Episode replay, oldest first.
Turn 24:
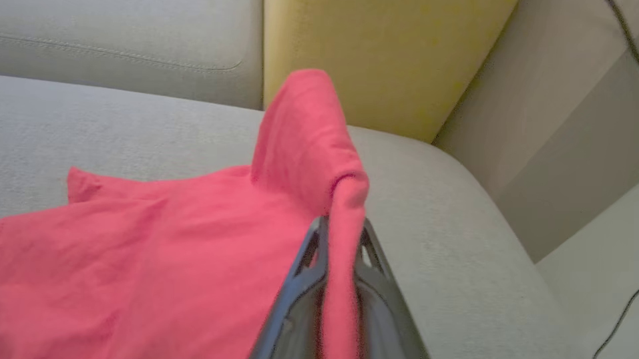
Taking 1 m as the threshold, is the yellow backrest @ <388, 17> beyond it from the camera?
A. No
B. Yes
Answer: A.
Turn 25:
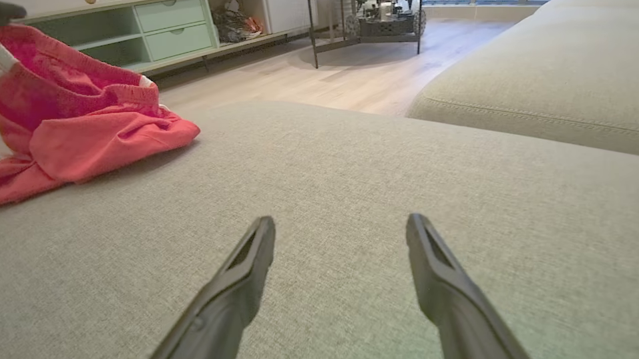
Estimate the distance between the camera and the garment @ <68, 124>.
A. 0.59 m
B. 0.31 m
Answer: B.
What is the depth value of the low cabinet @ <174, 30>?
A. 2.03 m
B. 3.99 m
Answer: A.
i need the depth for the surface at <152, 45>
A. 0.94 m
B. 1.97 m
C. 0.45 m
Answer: B.
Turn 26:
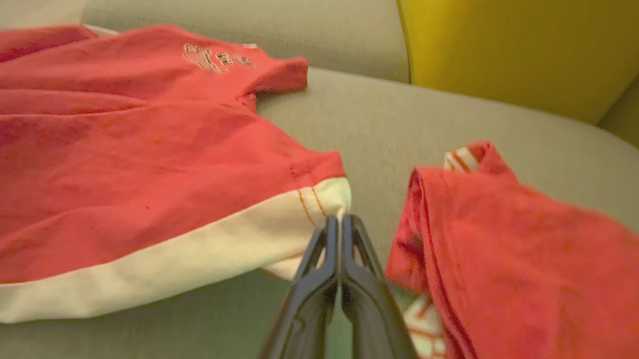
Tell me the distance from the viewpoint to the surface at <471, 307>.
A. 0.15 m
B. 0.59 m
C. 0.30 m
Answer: A.
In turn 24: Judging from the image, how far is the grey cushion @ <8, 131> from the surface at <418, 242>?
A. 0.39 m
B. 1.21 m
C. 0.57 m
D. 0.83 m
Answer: A.
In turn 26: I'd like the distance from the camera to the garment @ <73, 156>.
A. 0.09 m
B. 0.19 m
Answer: B.
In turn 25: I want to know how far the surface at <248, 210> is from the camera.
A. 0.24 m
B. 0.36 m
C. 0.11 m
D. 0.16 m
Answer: A.
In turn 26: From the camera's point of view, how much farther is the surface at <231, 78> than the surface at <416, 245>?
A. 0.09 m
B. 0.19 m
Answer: A.
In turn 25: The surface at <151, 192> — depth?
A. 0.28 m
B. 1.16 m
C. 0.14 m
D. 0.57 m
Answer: A.
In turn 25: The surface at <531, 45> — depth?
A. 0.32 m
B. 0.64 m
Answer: B.
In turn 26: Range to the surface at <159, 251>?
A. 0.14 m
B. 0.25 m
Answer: A.
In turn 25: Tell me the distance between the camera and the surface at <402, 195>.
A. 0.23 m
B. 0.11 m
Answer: A.
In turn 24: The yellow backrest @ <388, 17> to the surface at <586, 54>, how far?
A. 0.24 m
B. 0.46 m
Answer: A.
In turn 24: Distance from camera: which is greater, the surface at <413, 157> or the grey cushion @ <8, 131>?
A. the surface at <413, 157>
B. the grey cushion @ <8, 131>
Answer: A.
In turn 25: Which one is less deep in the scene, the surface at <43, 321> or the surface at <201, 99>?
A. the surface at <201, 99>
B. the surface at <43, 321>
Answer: B.
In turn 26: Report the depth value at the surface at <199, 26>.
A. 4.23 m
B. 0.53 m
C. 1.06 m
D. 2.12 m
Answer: B.
